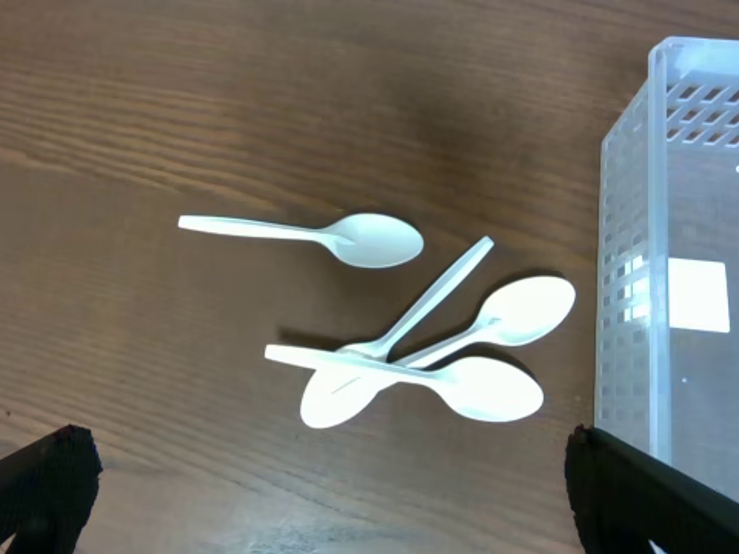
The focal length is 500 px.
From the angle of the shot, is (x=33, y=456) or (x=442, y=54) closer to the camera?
(x=33, y=456)

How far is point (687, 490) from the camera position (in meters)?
0.071

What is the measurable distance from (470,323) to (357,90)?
0.187 metres

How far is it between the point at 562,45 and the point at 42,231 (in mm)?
403

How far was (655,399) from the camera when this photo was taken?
9.24 inches

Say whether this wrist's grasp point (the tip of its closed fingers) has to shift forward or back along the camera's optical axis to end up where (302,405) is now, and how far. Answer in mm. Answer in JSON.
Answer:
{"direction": "forward", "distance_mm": 212}

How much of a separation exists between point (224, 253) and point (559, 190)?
233mm

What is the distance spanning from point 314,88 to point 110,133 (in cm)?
15.7

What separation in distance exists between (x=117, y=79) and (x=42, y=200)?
110 mm

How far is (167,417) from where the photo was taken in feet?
1.020

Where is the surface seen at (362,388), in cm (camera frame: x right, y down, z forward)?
(-0.5, 6.8, 30.8)

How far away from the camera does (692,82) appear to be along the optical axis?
11.98 inches

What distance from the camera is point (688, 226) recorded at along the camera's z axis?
34.7cm

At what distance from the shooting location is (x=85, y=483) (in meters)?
0.088

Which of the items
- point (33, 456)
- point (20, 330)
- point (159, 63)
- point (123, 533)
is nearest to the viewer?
point (33, 456)

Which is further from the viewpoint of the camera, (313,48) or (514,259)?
(313,48)

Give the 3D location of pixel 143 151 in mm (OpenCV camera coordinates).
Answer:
(-166, -92, 354)

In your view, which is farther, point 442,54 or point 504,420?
point 442,54

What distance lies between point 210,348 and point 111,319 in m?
0.072

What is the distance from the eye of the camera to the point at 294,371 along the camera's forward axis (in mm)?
319

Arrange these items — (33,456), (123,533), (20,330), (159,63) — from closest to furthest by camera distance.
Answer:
(33,456) < (123,533) < (20,330) < (159,63)

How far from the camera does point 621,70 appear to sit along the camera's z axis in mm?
375

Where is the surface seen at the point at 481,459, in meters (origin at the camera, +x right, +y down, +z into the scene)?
(0.067, 0.111, 0.310)

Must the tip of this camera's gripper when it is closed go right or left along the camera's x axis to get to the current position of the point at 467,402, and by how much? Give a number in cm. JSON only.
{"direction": "right", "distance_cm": 6.9}

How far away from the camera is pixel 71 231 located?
338mm

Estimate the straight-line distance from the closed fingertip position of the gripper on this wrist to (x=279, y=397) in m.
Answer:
0.230

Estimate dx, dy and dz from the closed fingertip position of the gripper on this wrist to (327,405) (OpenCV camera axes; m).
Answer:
(-0.017, 0.045, 0.212)
